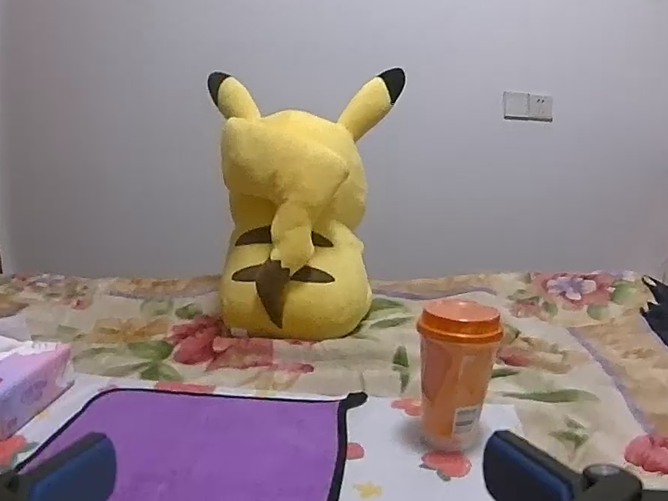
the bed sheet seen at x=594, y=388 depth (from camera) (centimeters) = 65.3
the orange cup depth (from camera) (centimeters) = 47.9
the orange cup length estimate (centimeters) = 14.5
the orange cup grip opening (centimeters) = 6.5
